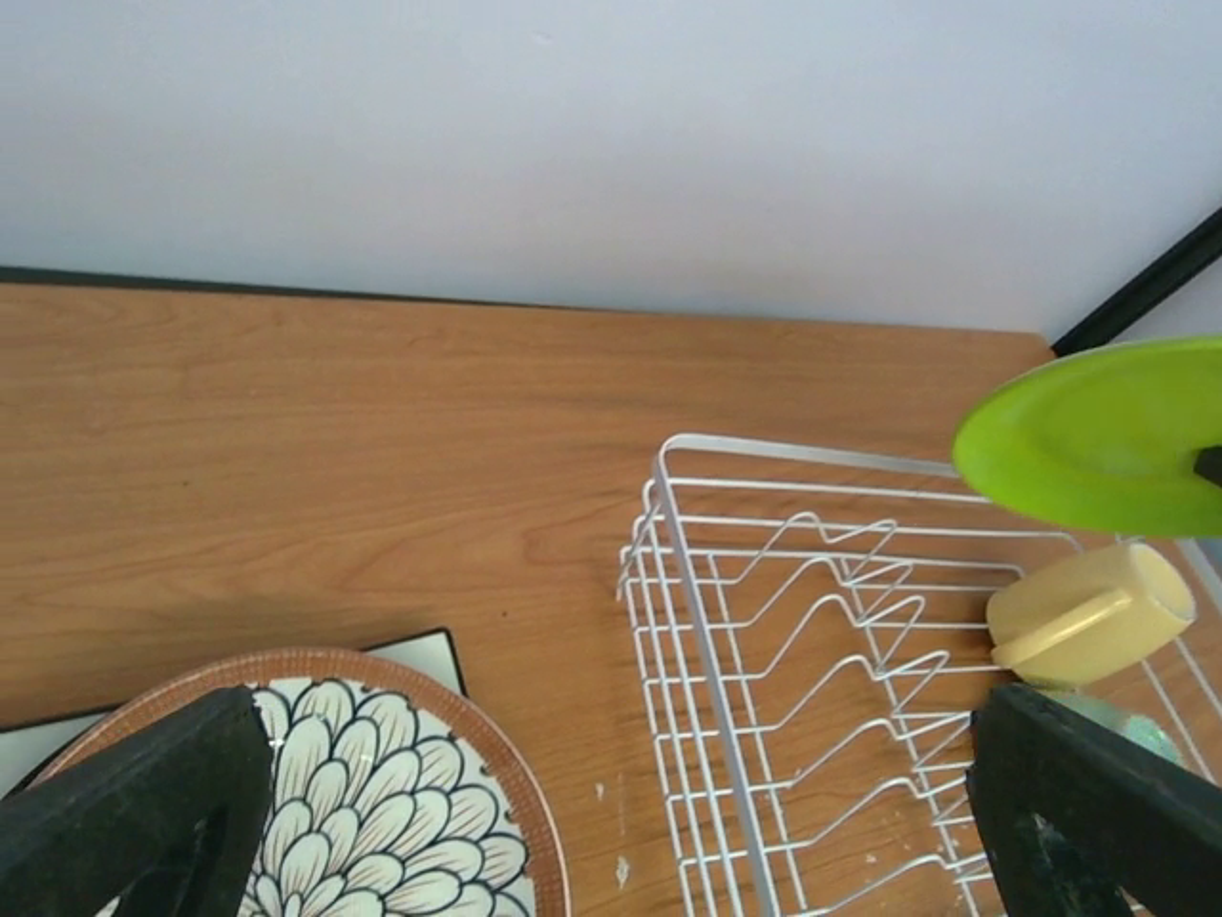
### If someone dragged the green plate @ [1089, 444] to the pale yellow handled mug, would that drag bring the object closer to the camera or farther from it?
farther

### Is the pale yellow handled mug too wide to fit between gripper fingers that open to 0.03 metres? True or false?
true

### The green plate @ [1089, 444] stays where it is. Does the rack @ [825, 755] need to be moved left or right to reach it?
right

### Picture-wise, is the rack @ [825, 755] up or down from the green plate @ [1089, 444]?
down

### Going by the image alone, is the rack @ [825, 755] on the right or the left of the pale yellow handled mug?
left

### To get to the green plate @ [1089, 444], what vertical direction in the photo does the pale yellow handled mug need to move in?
up

